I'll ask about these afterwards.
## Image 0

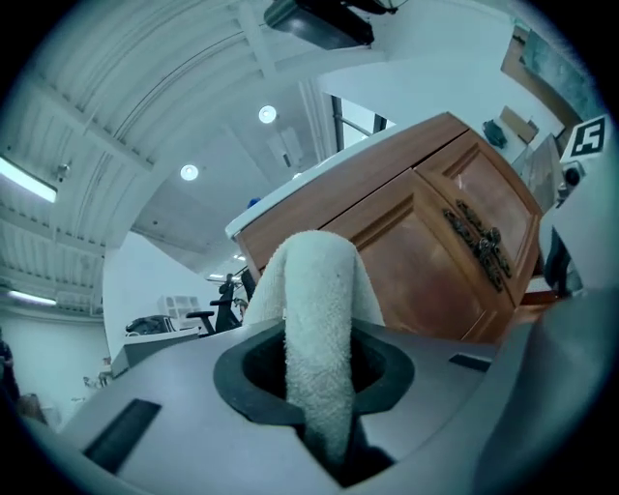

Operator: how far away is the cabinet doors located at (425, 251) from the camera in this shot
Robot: 16 cm
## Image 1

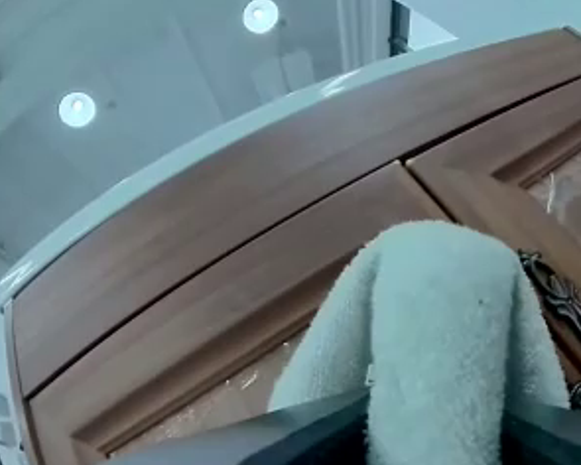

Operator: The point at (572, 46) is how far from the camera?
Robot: 18 cm
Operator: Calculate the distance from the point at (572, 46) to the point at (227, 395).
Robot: 40 cm
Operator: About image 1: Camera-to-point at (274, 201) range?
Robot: 17 cm
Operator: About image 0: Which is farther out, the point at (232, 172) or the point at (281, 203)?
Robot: the point at (232, 172)
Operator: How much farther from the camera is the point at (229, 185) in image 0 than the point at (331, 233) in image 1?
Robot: 513 cm
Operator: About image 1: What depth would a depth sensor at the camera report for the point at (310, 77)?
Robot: 586 cm
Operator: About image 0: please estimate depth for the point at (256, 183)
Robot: 596 cm
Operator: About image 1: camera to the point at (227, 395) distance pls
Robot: 14 cm
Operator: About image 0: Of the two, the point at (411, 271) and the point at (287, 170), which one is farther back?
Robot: the point at (287, 170)
